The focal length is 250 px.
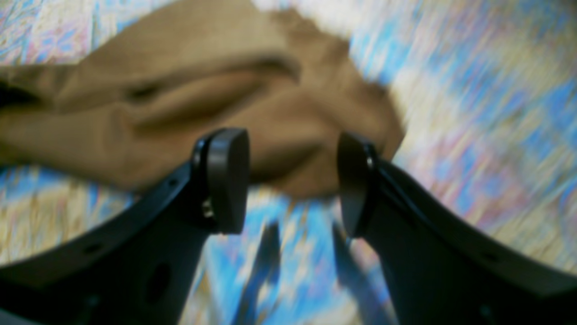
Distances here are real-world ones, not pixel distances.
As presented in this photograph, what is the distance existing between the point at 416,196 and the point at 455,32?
309mm

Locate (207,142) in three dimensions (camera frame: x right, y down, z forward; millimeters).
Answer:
(-29, -7, 89)

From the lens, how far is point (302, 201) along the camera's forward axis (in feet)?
0.637

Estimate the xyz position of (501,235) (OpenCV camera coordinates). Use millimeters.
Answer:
(158, 53, 179)

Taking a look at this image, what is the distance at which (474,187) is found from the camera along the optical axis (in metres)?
0.197

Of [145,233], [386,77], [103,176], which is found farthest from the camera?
[386,77]

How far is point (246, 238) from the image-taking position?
18.3 centimetres

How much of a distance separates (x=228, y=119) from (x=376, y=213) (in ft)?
0.485

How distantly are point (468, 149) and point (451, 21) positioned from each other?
0.184 meters

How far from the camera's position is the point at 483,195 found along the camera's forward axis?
19.4cm

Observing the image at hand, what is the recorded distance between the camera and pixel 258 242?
0.596ft

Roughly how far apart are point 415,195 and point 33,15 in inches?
18.38

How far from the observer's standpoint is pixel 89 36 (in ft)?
0.945

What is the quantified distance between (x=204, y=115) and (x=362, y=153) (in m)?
0.153

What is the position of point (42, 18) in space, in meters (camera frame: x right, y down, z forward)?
(-0.304, -0.180, 0.301)

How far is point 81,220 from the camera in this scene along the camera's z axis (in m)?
0.189

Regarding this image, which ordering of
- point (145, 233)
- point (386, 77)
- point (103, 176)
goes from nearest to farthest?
1. point (145, 233)
2. point (103, 176)
3. point (386, 77)

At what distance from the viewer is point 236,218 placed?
9.6cm

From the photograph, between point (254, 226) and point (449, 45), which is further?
point (449, 45)

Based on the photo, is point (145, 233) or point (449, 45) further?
point (449, 45)

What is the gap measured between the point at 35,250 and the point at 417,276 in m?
0.249

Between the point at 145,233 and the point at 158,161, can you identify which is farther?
the point at 158,161

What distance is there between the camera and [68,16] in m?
0.303
